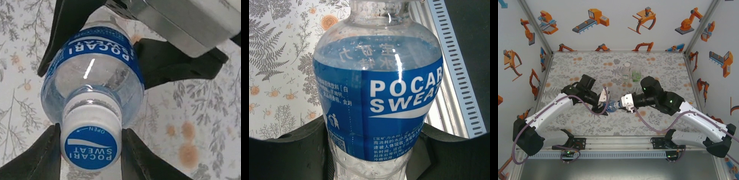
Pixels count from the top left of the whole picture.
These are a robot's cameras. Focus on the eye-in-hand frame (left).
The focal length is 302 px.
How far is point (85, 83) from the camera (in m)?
0.173
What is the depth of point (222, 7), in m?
0.113
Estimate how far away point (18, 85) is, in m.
0.416
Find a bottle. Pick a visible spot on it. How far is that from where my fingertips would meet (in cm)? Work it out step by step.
Where the fingertips would meet: pixel (92, 134), depth ≈ 14.9 cm
Bottle: pixel (94, 70), depth ≈ 17.3 cm
Forward = object depth − fingertip depth = 17.3 − 14.9 = 2.4 cm
Right of the fingertips ≈ 0.1 cm
Down from the fingertips ≈ -3.4 cm
Straight-line distance = √(forward² + right² + down²) = √(2.4² + 0.1² + (-3.4)²) = 4.2 cm
